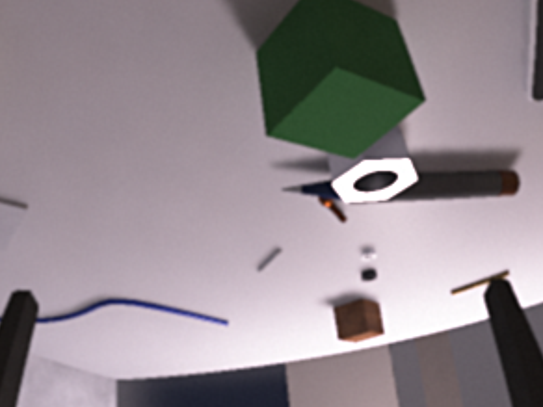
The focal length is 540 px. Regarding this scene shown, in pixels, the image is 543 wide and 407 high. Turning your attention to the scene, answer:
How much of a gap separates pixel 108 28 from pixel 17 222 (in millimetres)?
172

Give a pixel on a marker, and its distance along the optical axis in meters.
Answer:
[432, 186], 0.296 meters

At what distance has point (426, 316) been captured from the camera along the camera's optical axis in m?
0.645

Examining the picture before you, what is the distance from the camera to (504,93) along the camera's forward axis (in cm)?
24.5

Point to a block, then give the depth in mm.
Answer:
(335, 75), 158 mm

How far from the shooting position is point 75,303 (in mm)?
464

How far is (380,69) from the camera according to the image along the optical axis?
16.8 centimetres

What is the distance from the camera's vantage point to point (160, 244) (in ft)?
1.167

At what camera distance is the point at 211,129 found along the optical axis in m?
0.244

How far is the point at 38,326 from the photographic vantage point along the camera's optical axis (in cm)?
53.1

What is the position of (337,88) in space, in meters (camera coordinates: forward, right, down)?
(0.164, 0.021, -0.035)

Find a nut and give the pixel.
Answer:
[378,179]

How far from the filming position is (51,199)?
0.950 feet

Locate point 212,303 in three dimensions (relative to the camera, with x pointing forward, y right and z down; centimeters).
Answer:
(48.6, -5.2, 9.2)
